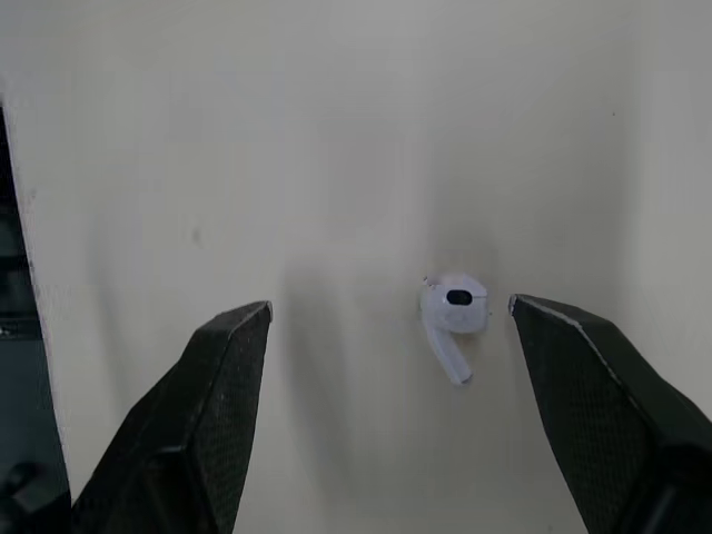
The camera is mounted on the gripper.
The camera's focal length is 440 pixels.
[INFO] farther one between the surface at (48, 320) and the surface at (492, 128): surface at (48, 320)
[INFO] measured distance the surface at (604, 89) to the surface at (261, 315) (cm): 9.4
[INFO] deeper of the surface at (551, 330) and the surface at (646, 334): surface at (646, 334)
